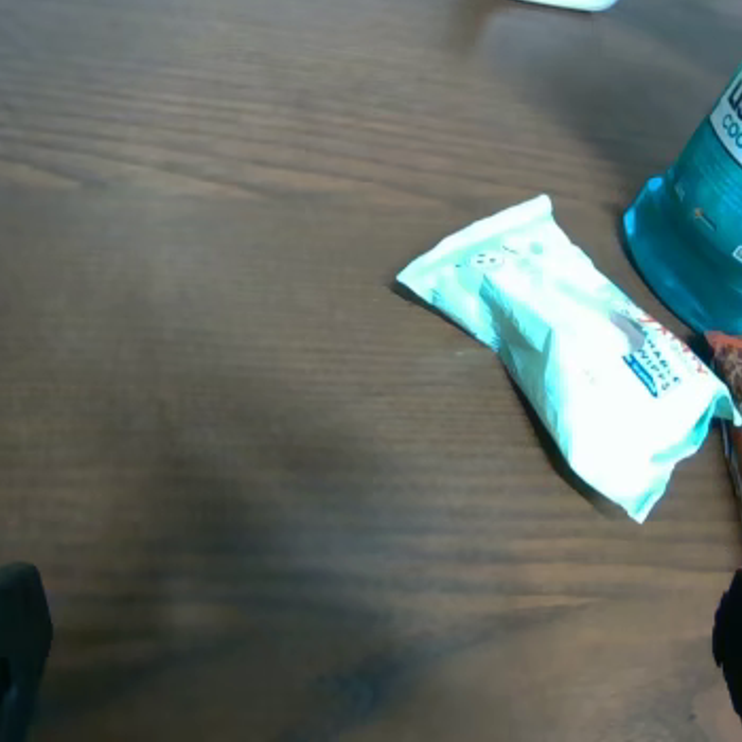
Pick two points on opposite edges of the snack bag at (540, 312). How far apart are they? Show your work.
Physical size ≈ 11.6 cm
Opposite edges: (465, 232), (678, 459)
Size in the image = sqrt((678 - 465)^2 + (459 - 232)^2) = 311 px
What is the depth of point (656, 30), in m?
0.465
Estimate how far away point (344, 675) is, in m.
0.191
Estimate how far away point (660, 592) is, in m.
0.224
